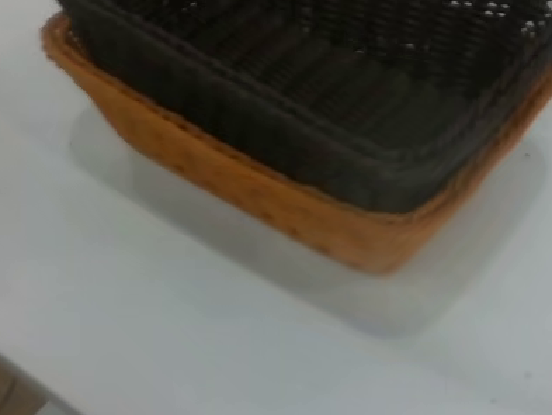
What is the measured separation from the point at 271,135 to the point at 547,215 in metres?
0.21

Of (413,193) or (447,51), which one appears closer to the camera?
(413,193)

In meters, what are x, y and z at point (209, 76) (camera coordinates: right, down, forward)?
(-0.034, -0.067, 0.441)

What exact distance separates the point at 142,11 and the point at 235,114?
0.588 ft

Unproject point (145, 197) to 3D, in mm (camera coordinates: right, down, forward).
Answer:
(-87, -7, 569)

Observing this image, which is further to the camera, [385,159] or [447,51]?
[447,51]

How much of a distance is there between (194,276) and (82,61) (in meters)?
0.15

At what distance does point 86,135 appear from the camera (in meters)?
0.61

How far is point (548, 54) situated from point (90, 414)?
317mm

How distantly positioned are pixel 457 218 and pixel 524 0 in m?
0.14

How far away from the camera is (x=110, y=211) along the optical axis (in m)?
0.56

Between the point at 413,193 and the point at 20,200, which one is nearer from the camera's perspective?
the point at 413,193

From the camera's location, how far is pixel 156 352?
48.9 cm

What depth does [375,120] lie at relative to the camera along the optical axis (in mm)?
579

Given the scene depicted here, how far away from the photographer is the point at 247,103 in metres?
0.43

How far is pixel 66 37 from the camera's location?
523 mm

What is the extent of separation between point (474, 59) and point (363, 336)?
19.8 cm

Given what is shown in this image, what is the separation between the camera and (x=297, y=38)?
2.084 feet

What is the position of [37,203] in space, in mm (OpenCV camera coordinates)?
(-157, -3, 567)

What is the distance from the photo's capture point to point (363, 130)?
0.57 metres

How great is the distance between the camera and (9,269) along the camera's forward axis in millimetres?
531
